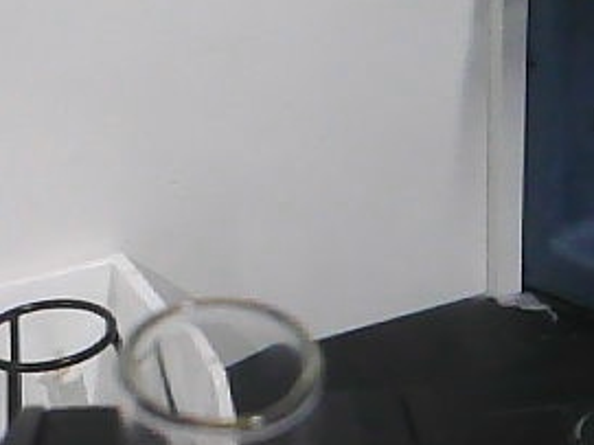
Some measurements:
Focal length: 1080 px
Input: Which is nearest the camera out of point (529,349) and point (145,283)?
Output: The nearer one is point (145,283).
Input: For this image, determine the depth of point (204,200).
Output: It's about 0.778 meters away.
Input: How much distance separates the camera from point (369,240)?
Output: The camera is 0.856 meters from point (369,240).
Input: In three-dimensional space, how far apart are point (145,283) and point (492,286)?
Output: About 0.331 meters, straight-line.
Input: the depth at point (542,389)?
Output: Depth: 0.782 meters.
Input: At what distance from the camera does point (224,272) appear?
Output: Estimated at 0.806 meters.
